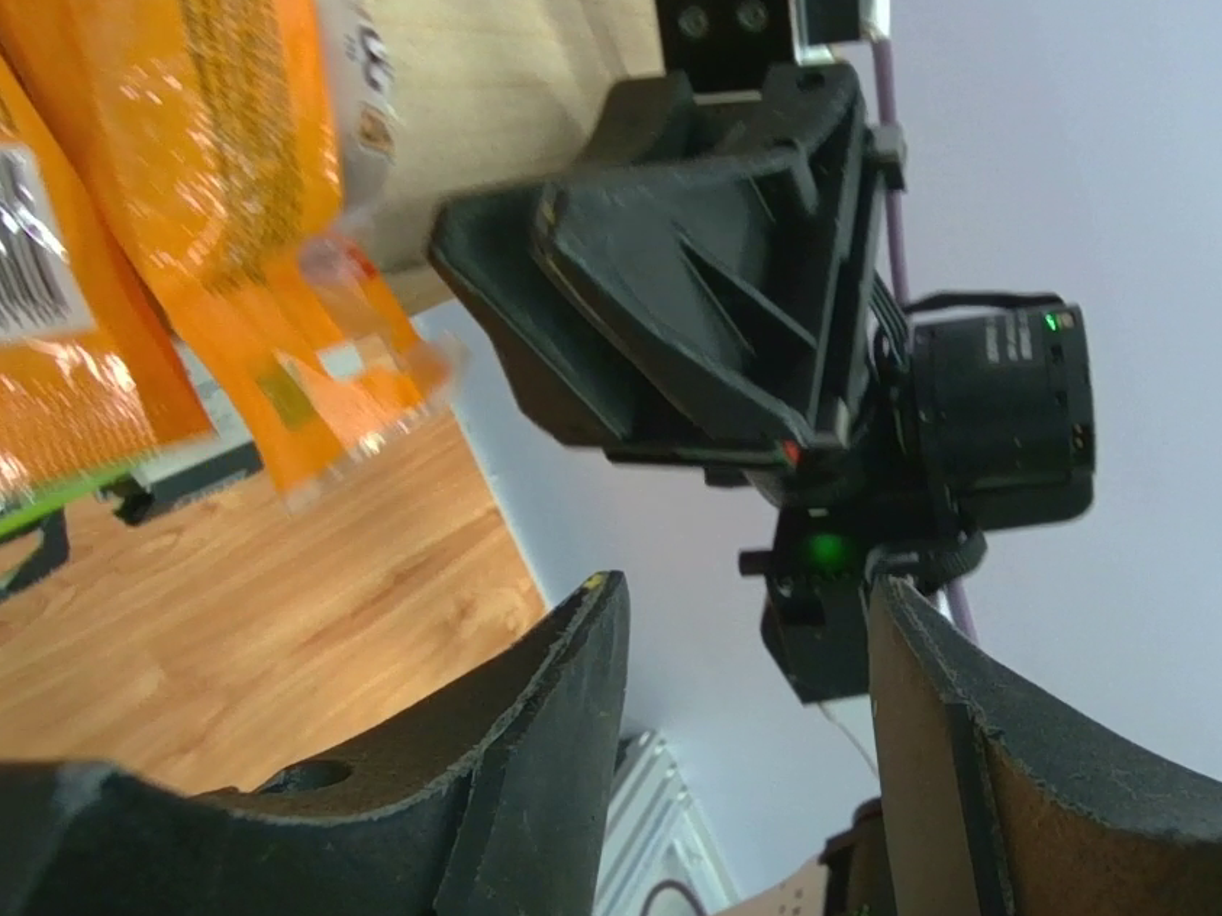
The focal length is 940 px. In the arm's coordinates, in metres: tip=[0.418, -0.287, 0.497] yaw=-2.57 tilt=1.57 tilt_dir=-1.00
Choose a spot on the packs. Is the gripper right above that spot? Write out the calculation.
Packs: pixel (139, 154)
Where the gripper would land: left of the image
Error right in the image ~ -0.093 m (as if seen from straight overhead; perspective puts the point's pixel right of the landing spot)
Error up in the image ~ 0.016 m
Image right, in the arm's axes = (cos(yaw), sin(yaw)) = (cos(-2.57), sin(-2.57)) = (-0.841, -0.541)
Image up, in the arm's axes = (-sin(yaw), cos(yaw)) = (0.541, -0.841)
Move = error right * image right + error up * image up = -0.093 * (-0.841, -0.541) + 0.016 * (0.541, -0.841) = (0.087, 0.037) m
Goal = tip + move = (0.418, -0.287) + (0.087, 0.037) = (0.505, -0.250) m
Distance to move = sqrt(0.087**2 + 0.037**2) = 0.095 m
Lined up (within 0.02 m)? 0.095 >= 0.02, so no
